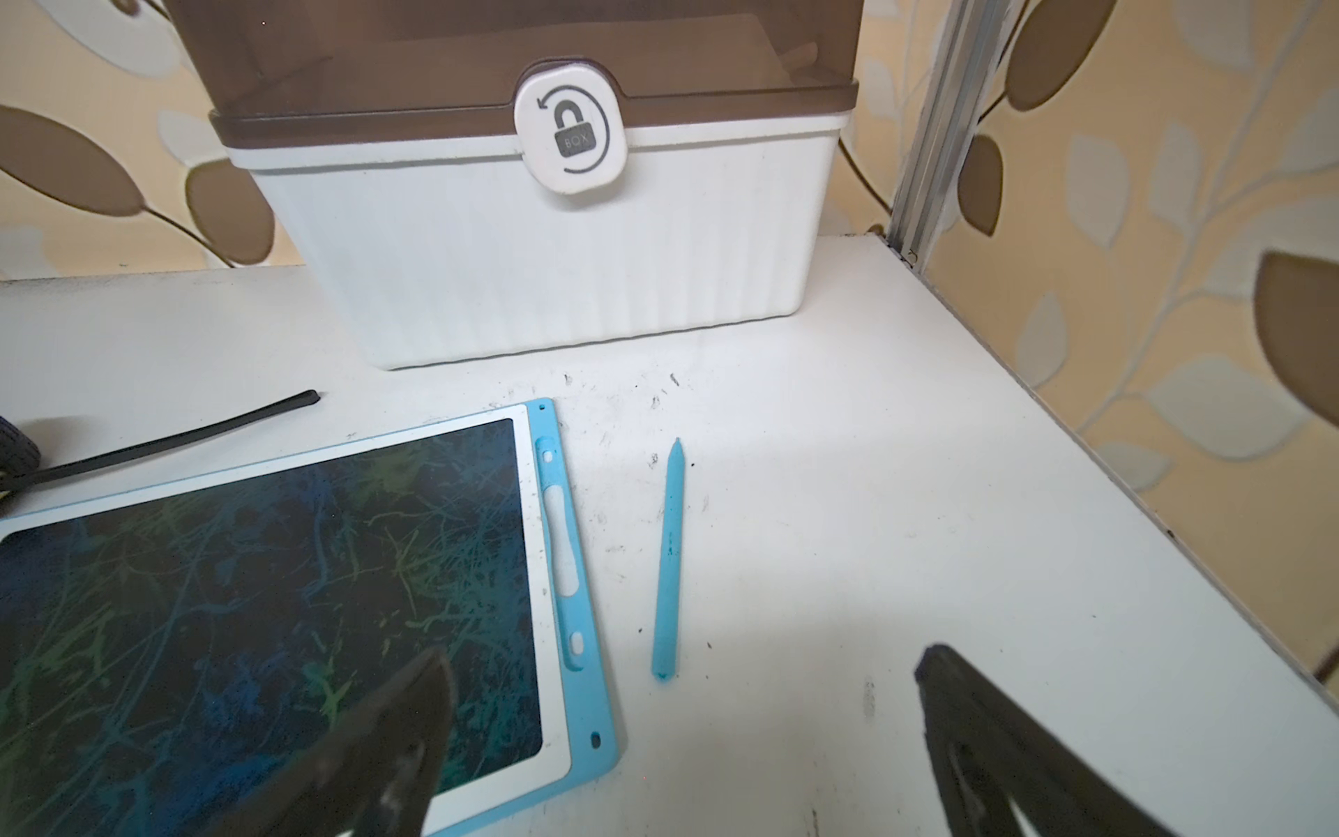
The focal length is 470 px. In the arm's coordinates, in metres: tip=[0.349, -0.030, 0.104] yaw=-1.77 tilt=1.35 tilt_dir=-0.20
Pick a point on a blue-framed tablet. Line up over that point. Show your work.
Blue-framed tablet: at (211, 605)
Spot straight below the gripper: (678, 806)
Error right in the picture ~ -0.196 m
Error up in the picture ~ 0.061 m
Picture right, in the arm's axes = (cos(yaw), sin(yaw)) = (cos(-1.77), sin(-1.77)) = (-0.198, -0.980)
Picture up, in the arm's axes = (-sin(yaw), cos(yaw)) = (0.980, -0.198)
Move = error right * picture right + error up * picture up = -0.196 * (-0.198, -0.980) + 0.061 * (0.980, -0.198) = (0.099, 0.180) m
New position = tip + move = (0.349, -0.030) + (0.099, 0.180) = (0.448, 0.150) m
Length of the move = sqrt(0.099**2 + 0.180**2) = 0.205 m
Lined up to begin with (within 0.02 m)? 0.205 >= 0.02, so no
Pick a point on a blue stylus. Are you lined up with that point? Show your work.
Blue stylus: at (667, 597)
Spot straight below the gripper: (678, 806)
Error right in the picture ~ -0.005 m
Error up in the picture ~ 0.066 m
Picture right, in the arm's axes = (cos(yaw), sin(yaw)) = (cos(-1.77), sin(-1.77)) = (-0.198, -0.980)
Picture up, in the arm's axes = (-sin(yaw), cos(yaw)) = (0.980, -0.198)
Move = error right * picture right + error up * picture up = -0.005 * (-0.198, -0.980) + 0.066 * (0.980, -0.198) = (0.066, -0.008) m
New position = tip + move = (0.349, -0.030) + (0.066, -0.008) = (0.415, -0.038) m
Length of the move = sqrt(0.066**2 + (-0.008)**2) = 0.066 m
Lined up (within 0.02 m)? 0.066 >= 0.02, so no
